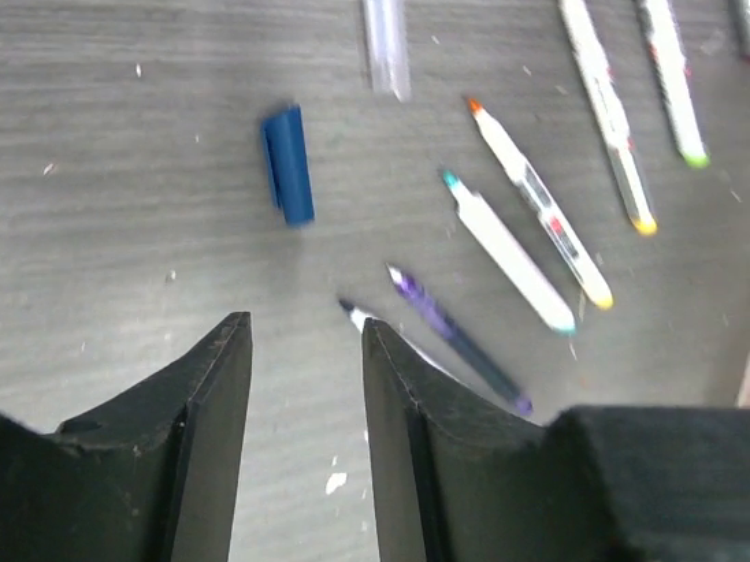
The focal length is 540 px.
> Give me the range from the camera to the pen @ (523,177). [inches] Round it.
9 in from the camera.
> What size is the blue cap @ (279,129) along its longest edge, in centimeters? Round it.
It measures roughly 4 cm.
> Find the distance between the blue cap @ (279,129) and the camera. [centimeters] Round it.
Roughly 18 cm from the viewpoint.
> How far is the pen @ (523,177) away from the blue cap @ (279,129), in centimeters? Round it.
~11 cm
